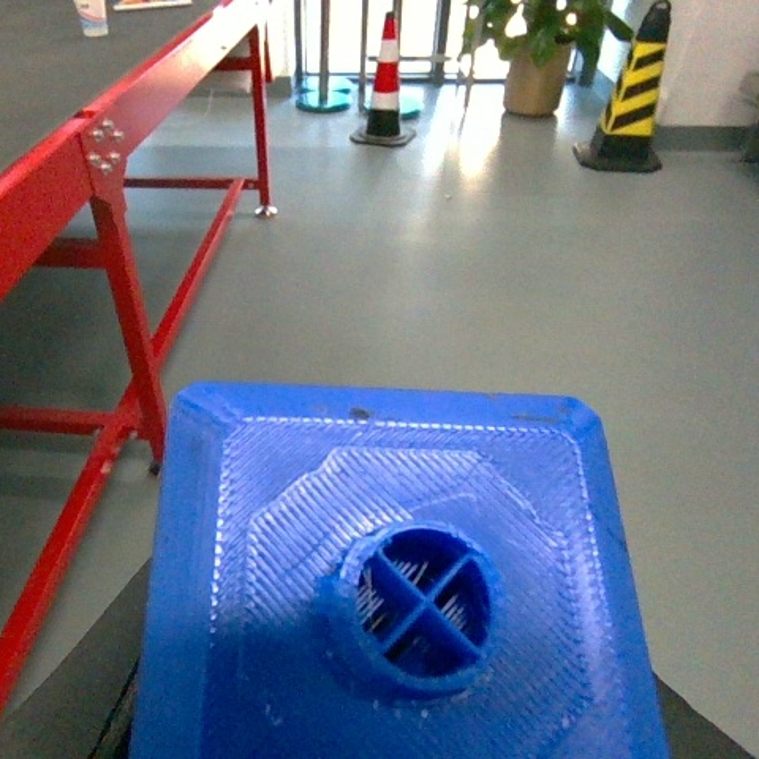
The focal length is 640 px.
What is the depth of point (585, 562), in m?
0.065
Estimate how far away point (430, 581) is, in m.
0.064
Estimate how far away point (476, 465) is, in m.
0.067
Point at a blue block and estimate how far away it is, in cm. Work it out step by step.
Location: (394, 568)
Opposite edges: (152, 571), (630, 571)
Apparent size = 630 - 152 = 478 px
Real size ~ 4.9 cm
Distance from the camera = focal length * real size / apparent size = 640 * 4.9 / 478 = 6.6 cm
